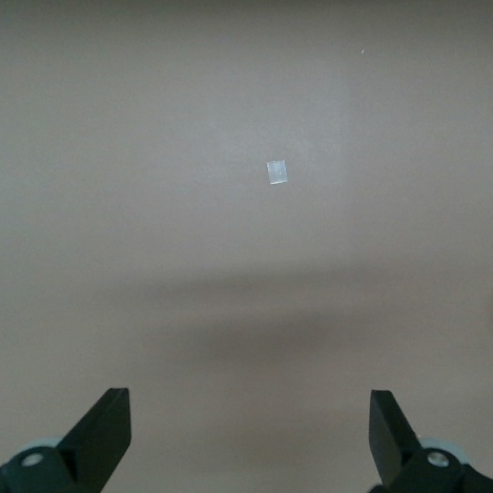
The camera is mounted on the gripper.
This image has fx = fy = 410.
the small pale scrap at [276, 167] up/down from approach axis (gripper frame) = 13.3 cm up
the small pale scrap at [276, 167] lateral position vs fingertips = 1.0 cm to the right
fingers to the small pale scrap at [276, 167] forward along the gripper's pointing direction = 40.0 cm
